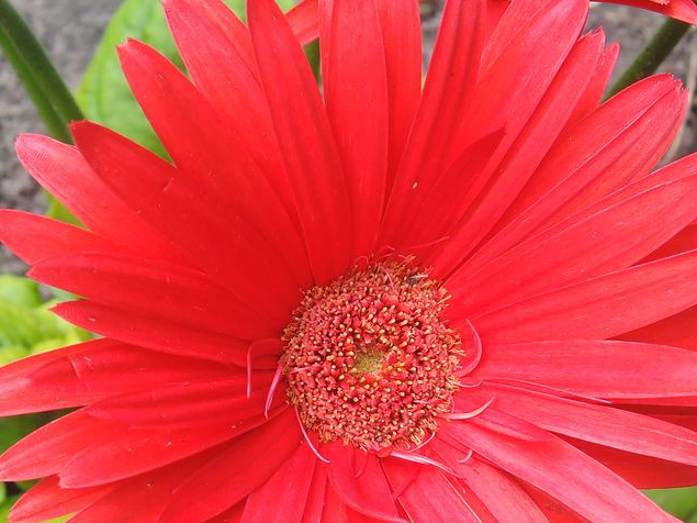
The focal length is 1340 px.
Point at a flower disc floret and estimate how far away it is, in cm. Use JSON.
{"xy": [371, 358], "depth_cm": 18.7}
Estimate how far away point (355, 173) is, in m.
0.167
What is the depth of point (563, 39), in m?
0.153
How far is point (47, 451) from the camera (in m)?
0.147
